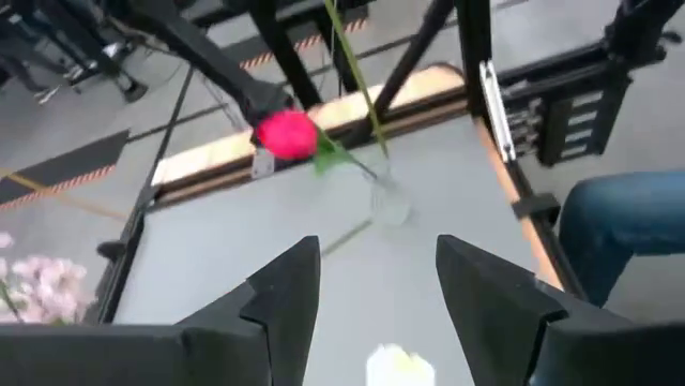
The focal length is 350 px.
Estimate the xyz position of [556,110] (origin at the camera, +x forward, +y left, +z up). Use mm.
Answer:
(599, -367, 149)

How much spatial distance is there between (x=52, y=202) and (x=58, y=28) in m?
1.619

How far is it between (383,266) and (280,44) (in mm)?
812

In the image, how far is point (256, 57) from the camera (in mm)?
2791

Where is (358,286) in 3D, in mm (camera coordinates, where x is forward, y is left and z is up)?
(502, -18, -130)

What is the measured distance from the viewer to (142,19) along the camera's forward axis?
475 millimetres

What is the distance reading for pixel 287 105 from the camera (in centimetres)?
59.8

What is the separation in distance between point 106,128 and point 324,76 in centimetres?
225.1

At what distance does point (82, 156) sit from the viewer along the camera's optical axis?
298.2 cm

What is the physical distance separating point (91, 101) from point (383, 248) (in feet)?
14.144

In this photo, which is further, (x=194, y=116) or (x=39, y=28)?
(x=39, y=28)

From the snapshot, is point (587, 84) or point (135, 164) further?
point (135, 164)

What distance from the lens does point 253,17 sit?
982 millimetres

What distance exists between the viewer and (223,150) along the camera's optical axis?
0.814 metres

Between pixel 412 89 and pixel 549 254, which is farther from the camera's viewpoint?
pixel 412 89

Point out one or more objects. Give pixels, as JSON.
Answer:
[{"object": "white tulip bloom", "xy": [396, 366]}]

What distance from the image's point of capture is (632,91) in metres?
1.512

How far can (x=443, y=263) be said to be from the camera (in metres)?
0.098
